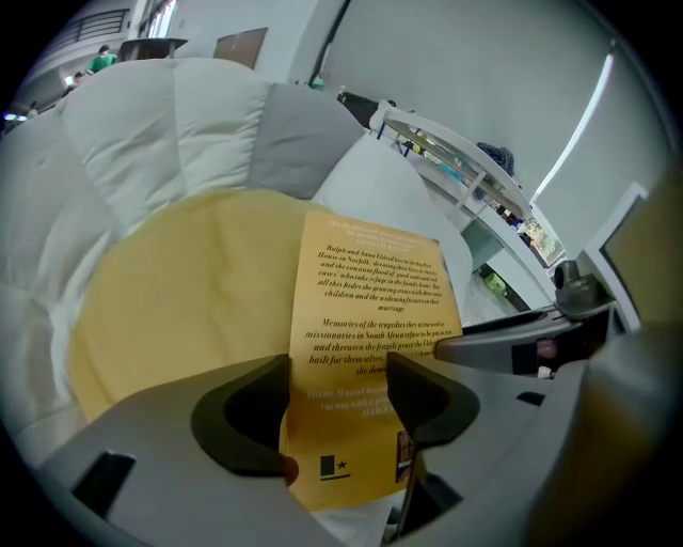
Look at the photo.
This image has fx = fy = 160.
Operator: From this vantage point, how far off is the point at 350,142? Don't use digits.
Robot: twelve inches
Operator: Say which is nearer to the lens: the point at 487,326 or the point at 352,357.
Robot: the point at 352,357
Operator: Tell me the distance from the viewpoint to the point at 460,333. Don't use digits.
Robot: five inches
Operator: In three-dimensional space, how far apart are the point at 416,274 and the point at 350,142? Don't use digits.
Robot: fourteen inches
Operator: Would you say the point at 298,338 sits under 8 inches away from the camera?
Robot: yes
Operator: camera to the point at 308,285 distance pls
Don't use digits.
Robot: four inches
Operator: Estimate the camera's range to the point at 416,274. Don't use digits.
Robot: six inches
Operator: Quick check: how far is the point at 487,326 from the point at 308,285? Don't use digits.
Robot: seven inches
